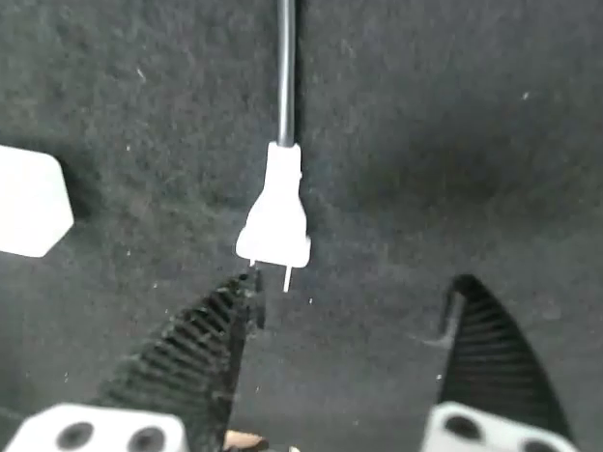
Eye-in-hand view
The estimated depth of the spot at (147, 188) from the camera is 143 mm.
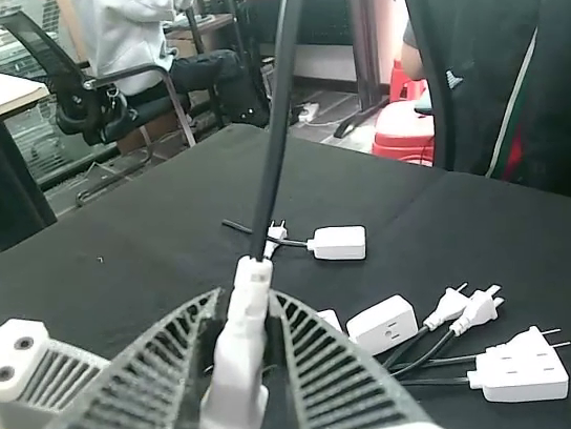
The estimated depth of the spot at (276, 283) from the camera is 435 mm.
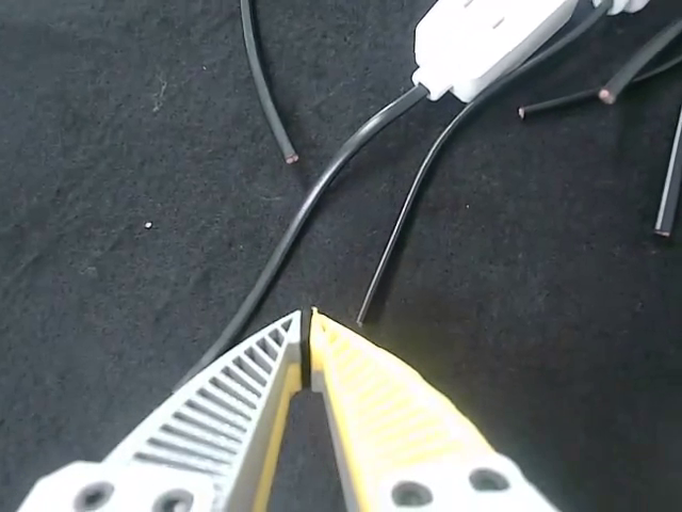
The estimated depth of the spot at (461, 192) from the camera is 154 mm.
